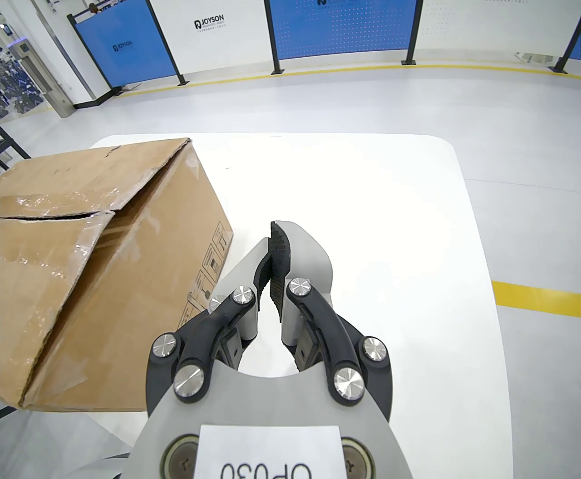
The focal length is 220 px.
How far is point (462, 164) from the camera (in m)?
1.161
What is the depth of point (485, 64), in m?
1.791
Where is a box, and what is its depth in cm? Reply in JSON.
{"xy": [115, 241], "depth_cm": 16.0}
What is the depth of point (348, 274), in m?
0.276
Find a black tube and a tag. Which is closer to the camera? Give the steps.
Black tube: pixel (408, 60), depth ≈ 201.8 cm
Tag: pixel (228, 451), depth ≈ 4.7 cm
Compare the depths: 4.7 < 201.8
Closer to the camera: tag
